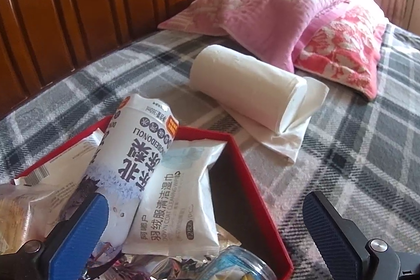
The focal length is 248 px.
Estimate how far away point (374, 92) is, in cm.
32.8
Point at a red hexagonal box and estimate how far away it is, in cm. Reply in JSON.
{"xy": [254, 198], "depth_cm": 20.5}
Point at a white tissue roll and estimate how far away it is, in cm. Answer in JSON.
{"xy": [247, 92], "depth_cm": 28.3}
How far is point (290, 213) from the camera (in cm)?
21.3
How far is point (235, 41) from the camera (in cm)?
46.8
